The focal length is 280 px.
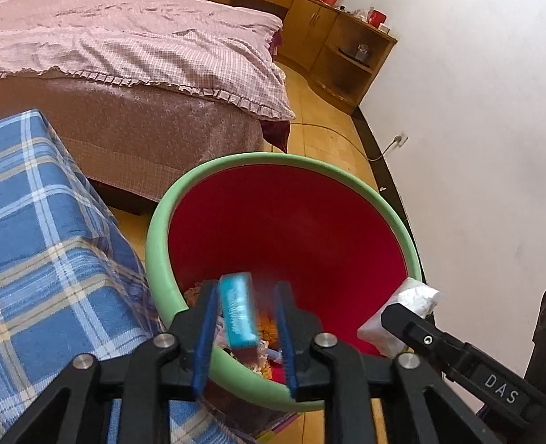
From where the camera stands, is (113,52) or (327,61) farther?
(327,61)

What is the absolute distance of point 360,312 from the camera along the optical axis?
0.949ft

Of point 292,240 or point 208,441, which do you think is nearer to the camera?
point 208,441

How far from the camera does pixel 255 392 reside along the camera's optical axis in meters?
0.131

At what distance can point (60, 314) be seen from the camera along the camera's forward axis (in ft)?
0.427

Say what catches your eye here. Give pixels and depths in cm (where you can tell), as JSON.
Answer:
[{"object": "checked table", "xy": [8, 236]}, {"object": "bin", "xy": [160, 218], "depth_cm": 17.7}]

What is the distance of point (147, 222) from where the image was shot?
2.647ft

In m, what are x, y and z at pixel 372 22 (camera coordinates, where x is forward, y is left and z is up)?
(1.892, -0.948, 1.798)

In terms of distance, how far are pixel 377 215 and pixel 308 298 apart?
0.521 feet

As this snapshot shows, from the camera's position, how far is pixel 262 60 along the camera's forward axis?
641 mm

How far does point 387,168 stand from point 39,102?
5.486ft

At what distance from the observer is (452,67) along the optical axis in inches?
41.34

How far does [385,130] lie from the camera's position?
1642 mm

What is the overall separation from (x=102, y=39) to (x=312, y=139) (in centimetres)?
130.8

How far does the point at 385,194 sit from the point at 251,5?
88.22 inches

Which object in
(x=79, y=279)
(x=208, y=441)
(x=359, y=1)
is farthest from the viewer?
(x=359, y=1)

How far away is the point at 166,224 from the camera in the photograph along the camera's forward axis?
0.176 metres

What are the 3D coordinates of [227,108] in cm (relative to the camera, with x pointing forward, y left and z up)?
(57.4, 9.9, 25.4)
